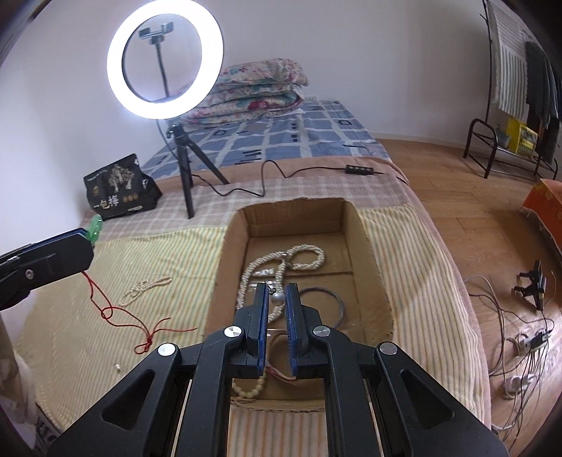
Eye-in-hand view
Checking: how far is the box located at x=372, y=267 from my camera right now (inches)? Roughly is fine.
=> 9 inches.
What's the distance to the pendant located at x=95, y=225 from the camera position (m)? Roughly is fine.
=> 0.08 metres.
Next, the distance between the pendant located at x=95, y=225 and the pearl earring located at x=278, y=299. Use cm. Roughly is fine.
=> 22 centimetres.
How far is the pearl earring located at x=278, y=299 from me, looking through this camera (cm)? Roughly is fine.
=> 26 centimetres.
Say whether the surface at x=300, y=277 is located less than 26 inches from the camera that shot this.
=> Yes.
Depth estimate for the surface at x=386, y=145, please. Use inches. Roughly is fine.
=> 53 inches.
